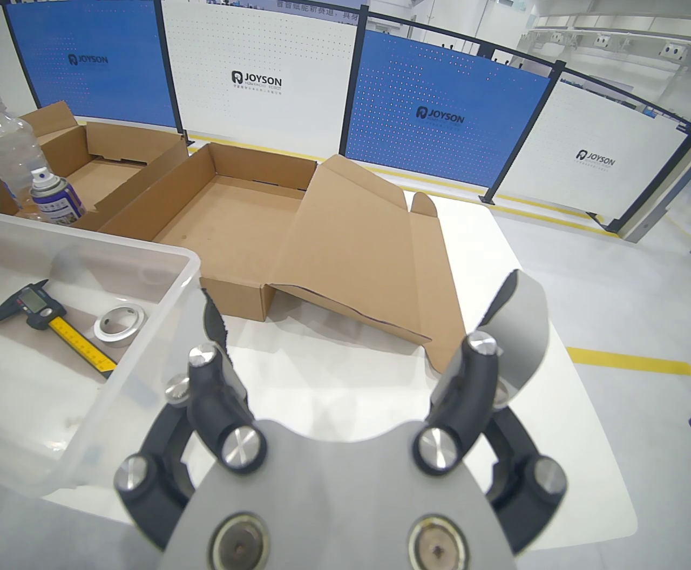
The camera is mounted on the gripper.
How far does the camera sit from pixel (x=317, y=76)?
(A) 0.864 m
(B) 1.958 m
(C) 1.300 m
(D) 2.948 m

(B)

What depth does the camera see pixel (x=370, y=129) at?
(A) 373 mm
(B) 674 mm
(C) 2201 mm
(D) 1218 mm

(C)

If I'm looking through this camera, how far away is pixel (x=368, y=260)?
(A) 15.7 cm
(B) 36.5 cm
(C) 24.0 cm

(B)

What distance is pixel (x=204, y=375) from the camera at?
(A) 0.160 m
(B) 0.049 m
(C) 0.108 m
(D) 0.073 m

(D)

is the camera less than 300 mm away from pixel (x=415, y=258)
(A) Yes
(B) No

(B)

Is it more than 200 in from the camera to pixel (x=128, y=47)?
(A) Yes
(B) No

(B)

